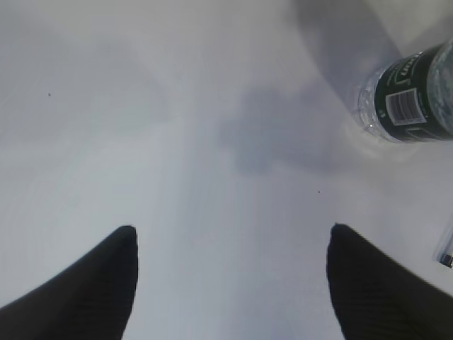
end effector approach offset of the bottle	0.108 m
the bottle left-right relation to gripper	Right
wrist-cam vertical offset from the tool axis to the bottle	Up 0.029 m
